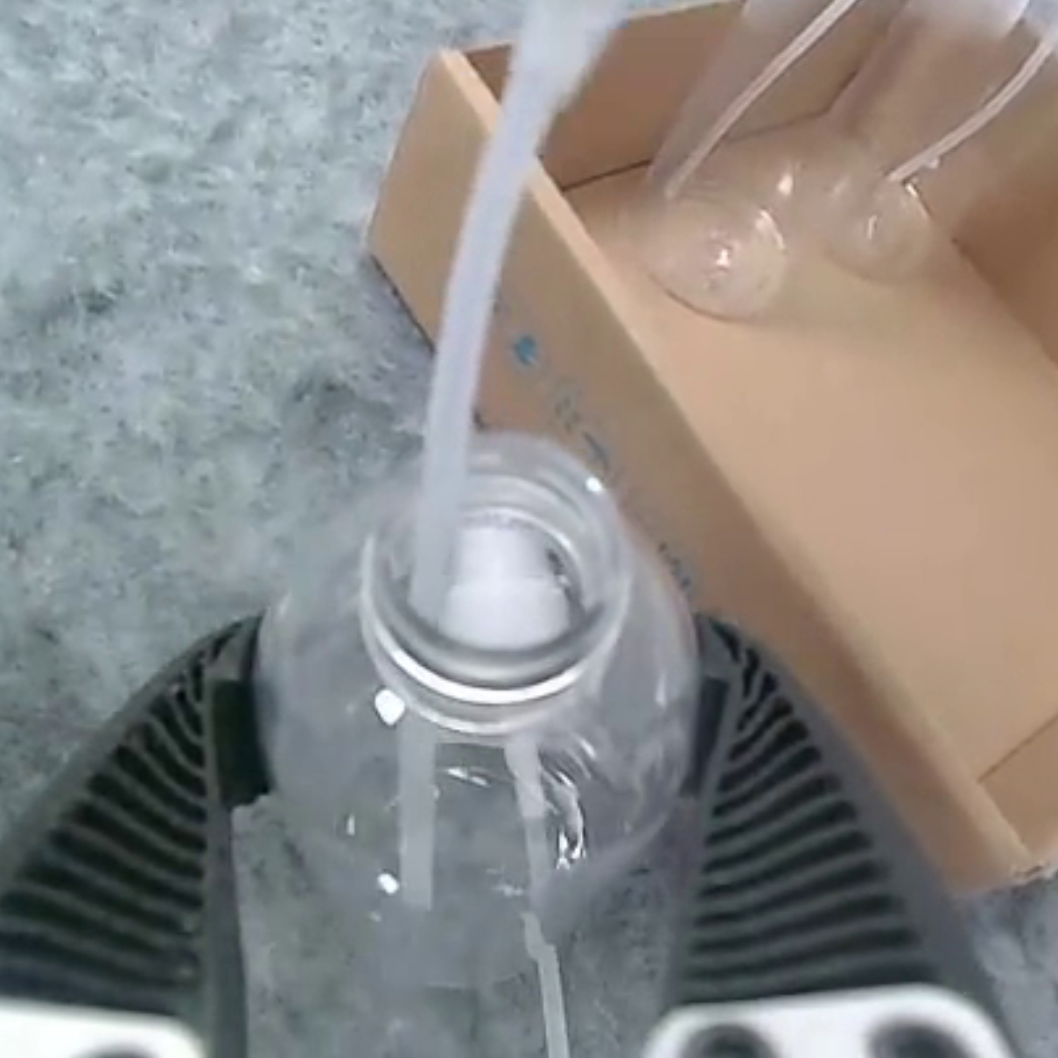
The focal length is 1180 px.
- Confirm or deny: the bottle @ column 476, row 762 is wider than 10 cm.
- no
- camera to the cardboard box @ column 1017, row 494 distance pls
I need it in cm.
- The cardboard box @ column 1017, row 494 sits about 26.3 cm away.
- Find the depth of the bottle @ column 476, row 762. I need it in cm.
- It's 11.3 cm away.
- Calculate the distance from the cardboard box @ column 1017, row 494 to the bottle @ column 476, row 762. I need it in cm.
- Approximately 19.0 cm.
